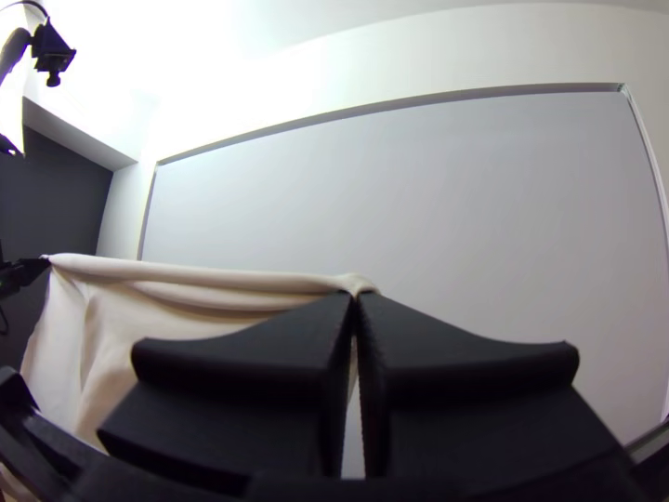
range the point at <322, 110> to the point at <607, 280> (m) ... 0.95
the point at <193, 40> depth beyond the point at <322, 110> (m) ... 0.18
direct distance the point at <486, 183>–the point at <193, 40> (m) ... 1.37
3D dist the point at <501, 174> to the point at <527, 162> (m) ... 0.08
